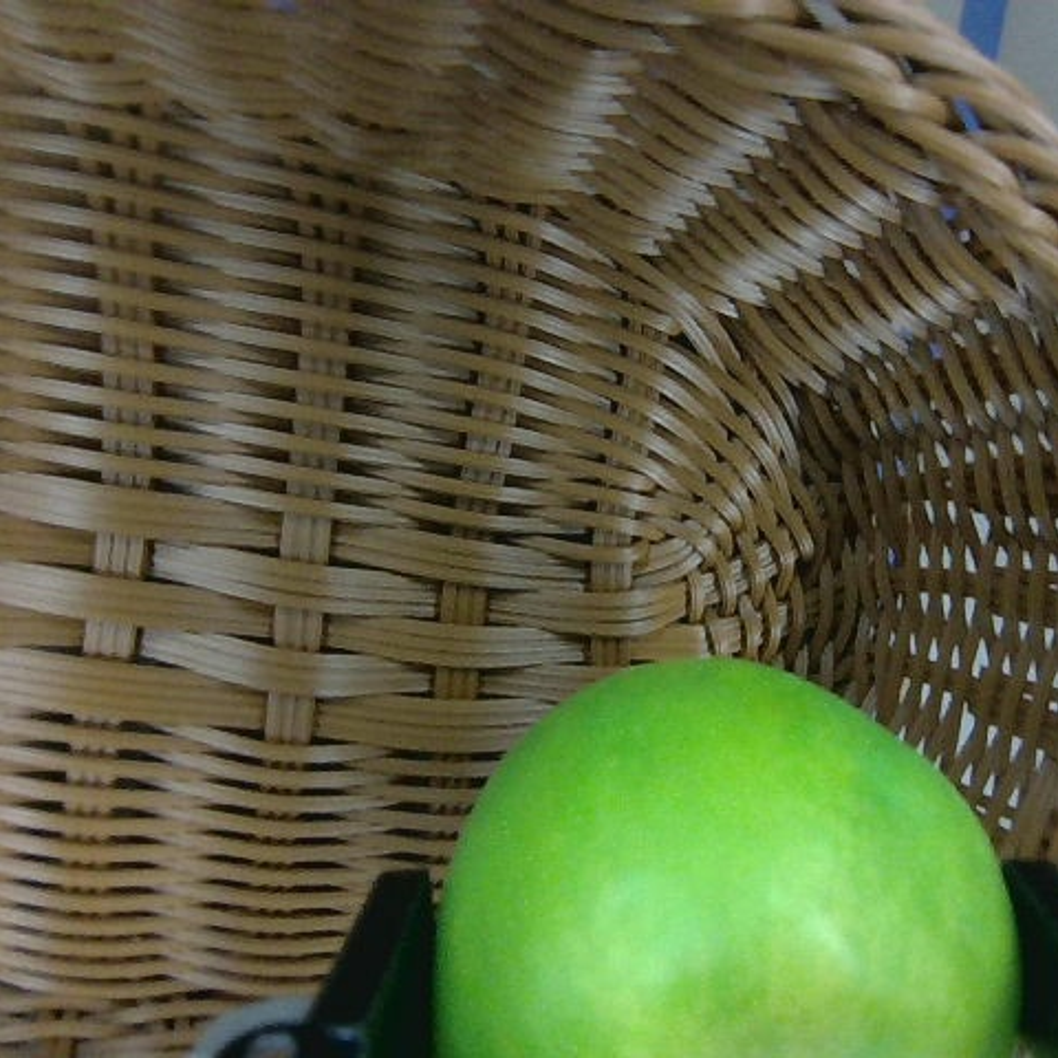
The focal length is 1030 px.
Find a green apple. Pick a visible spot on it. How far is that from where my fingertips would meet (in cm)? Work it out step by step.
Where the fingertips would meet: pixel (710, 898), depth: about 16.0 cm
Green apple: pixel (710, 865), depth: about 13.4 cm
Ahead = object depth - fingertip depth = 13.4 - 16.0 = -2.6 cm
Right of the fingertips: about -0.2 cm
Down from the fingertips: about -1.4 cm
Total distance = sqrt(ahead^2 + right^2 + down^2) = sqrt((-2.6)^2 + (-0.2)^2 + (-1.4)^2) = 3.0 cm
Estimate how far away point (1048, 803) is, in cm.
19.7
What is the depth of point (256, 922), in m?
0.206
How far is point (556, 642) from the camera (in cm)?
21.1
